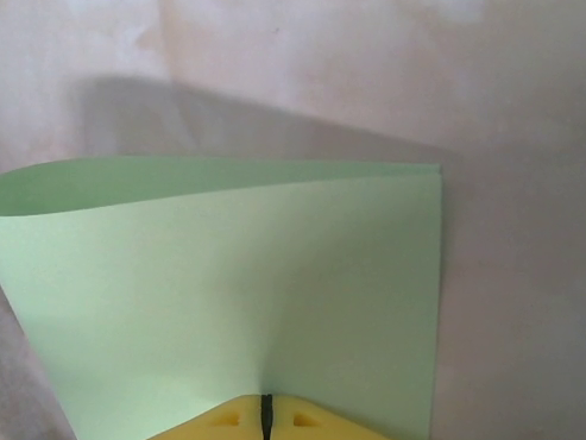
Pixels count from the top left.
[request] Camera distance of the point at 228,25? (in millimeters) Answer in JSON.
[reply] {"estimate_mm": 80}
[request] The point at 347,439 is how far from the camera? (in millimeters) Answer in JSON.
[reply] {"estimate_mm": 71}
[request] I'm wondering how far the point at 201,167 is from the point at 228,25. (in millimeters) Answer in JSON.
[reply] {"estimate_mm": 25}
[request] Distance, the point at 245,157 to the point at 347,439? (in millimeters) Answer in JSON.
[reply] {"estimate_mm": 50}
